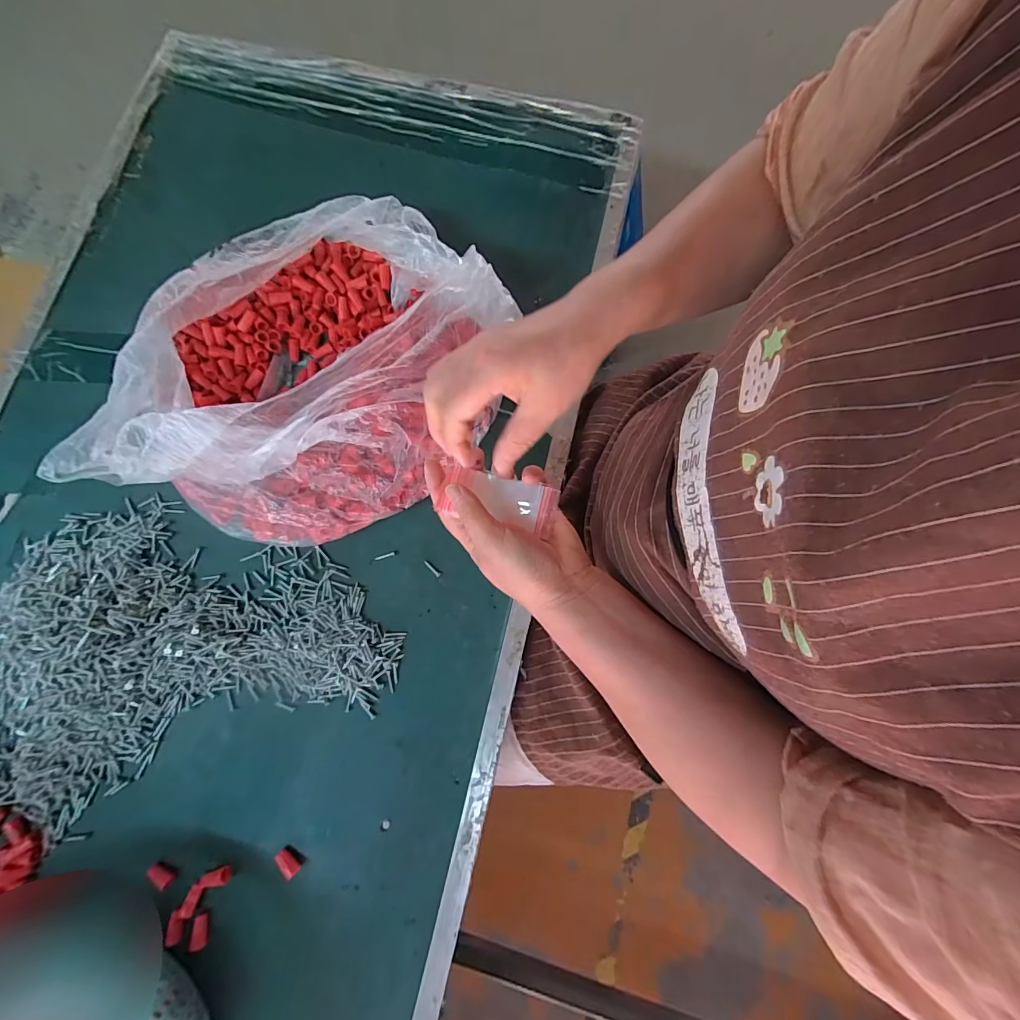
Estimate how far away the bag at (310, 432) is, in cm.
40.7
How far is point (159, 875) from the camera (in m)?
0.36
